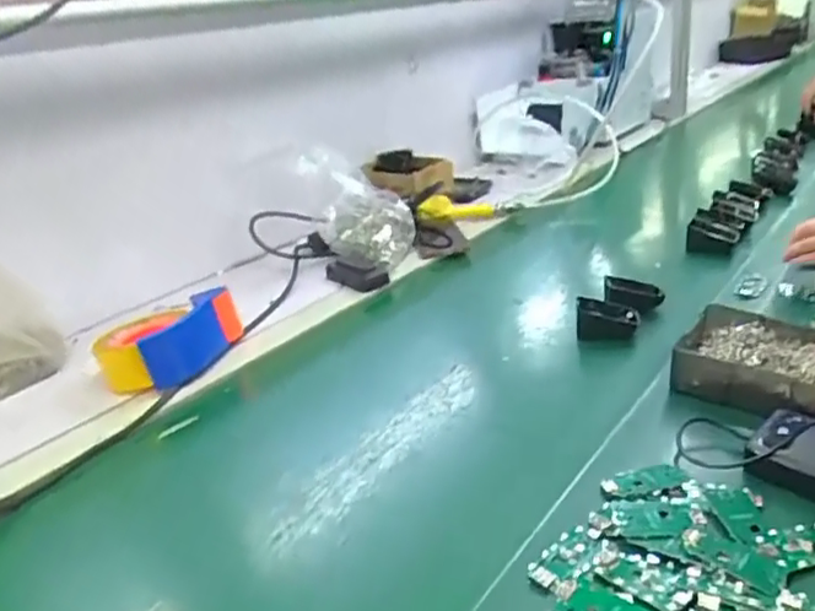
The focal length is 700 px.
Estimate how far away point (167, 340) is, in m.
0.762
